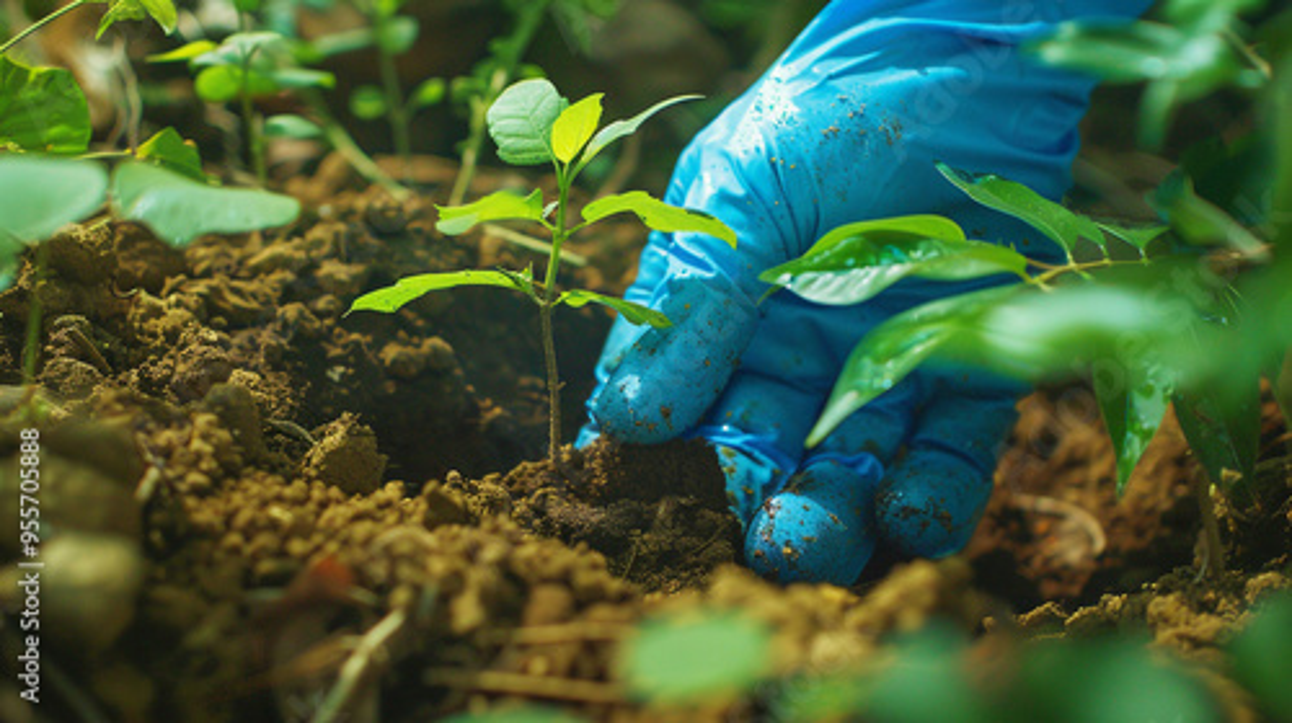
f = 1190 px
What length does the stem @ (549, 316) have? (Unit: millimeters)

81 millimeters

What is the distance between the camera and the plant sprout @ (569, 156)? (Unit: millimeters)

307 millimeters

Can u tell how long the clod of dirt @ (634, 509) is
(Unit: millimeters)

74 millimeters

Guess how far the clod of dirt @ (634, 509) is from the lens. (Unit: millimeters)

330 millimeters

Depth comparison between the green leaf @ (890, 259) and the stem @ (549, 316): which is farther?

the stem

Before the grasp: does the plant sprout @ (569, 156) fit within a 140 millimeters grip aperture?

yes

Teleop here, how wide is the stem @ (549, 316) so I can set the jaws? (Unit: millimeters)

4 millimeters

